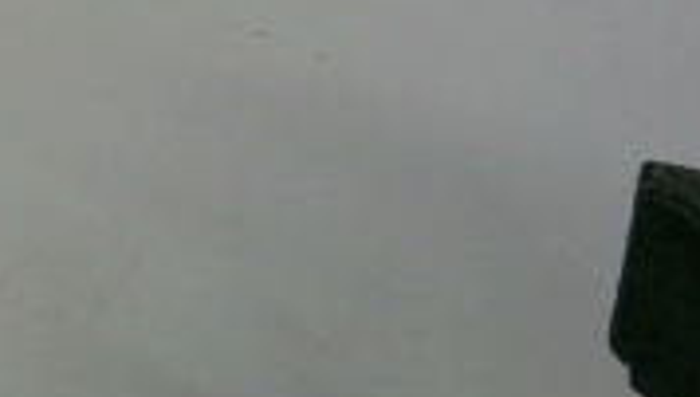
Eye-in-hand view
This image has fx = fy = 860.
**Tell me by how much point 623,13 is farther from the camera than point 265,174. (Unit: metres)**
0.043 metres

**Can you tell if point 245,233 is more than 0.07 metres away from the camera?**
yes

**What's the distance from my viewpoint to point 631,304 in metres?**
0.103 metres

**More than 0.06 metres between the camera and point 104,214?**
yes

